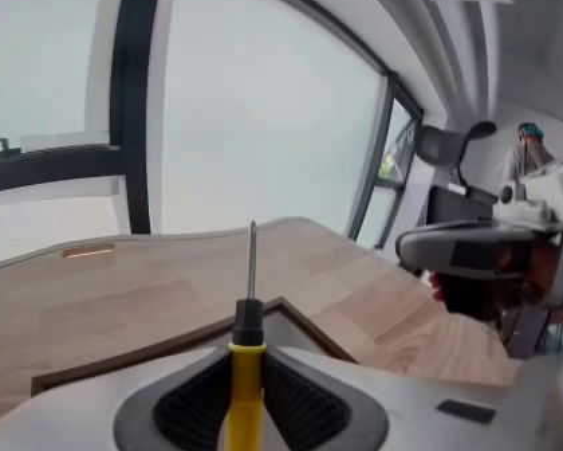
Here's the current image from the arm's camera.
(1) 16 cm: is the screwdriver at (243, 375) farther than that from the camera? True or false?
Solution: False
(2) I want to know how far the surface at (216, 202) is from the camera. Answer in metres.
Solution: About 0.932 m
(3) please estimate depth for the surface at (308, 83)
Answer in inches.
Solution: About 40.3 in
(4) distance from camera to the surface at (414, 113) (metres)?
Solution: About 1.891 m
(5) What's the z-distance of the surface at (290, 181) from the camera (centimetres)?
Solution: About 119.8 cm
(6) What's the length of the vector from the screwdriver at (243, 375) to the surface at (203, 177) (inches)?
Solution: About 34.5 in
